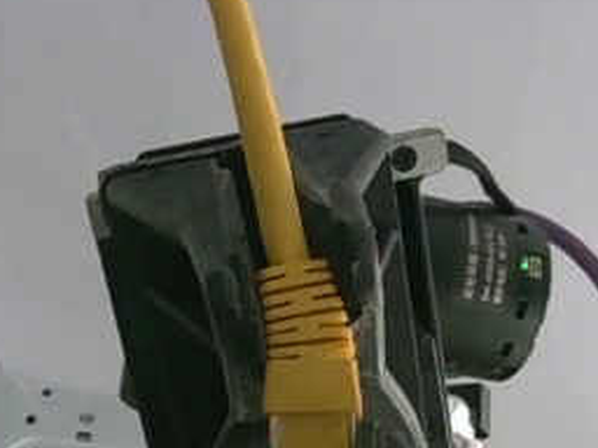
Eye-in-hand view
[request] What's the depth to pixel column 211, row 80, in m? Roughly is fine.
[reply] Approximately 0.82 meters
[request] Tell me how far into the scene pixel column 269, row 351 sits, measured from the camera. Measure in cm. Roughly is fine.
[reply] Approximately 14 centimeters
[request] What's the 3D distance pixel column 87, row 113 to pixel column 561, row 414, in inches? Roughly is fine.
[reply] Approximately 19 inches
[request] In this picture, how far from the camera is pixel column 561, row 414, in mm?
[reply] Approximately 896 millimeters
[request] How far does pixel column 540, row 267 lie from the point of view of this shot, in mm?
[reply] Approximately 323 millimeters
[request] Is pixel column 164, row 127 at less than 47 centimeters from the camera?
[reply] Nope
